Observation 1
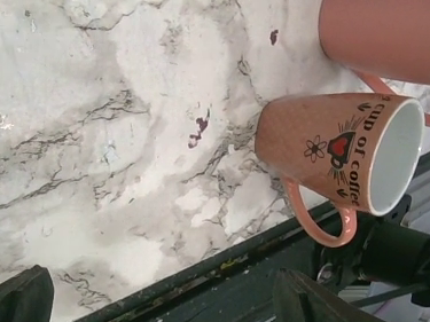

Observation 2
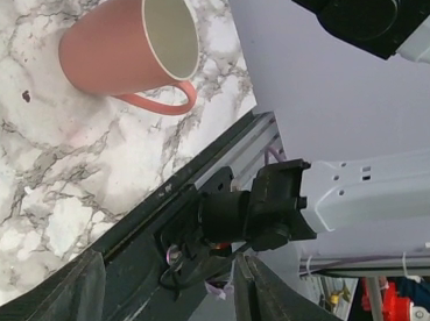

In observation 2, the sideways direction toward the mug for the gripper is left.
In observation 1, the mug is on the right.
